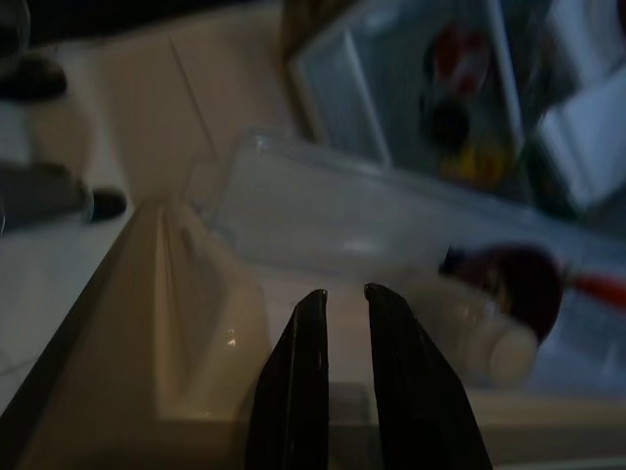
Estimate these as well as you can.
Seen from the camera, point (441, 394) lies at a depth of 2.8 in.
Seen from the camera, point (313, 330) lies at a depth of 3.3 in.
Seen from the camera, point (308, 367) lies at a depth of 3.0 in.
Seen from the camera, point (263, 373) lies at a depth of 3.1 in.
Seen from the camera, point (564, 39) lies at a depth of 21.9 in.
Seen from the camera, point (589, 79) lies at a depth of 21.8 in.
